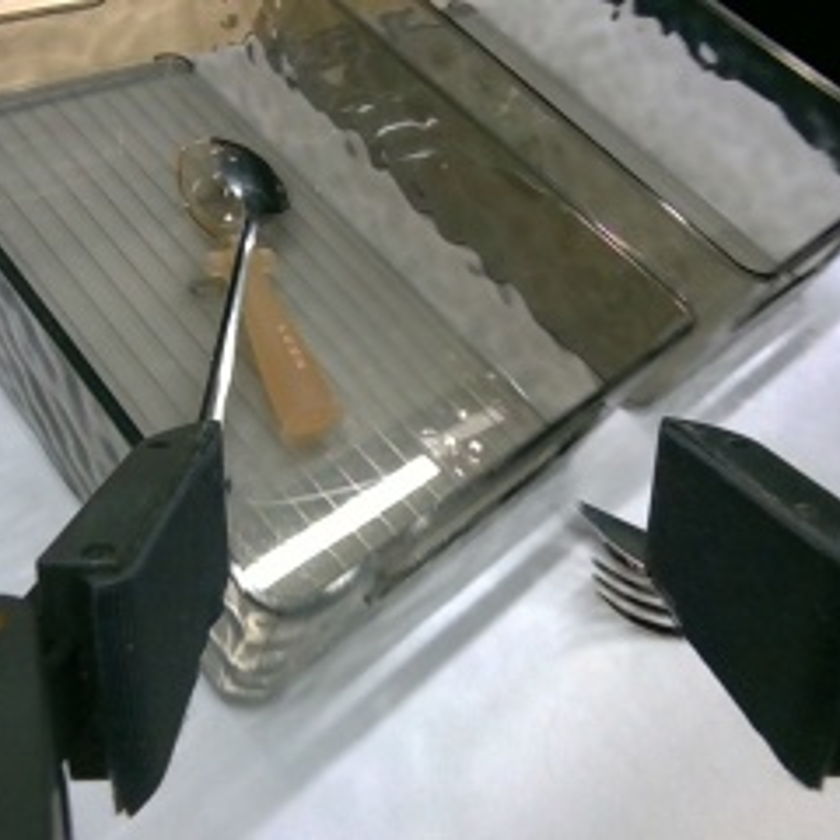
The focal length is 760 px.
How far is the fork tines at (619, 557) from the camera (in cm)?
24.1
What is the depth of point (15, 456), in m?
0.223
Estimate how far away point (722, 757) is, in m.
0.225
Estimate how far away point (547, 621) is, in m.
0.236
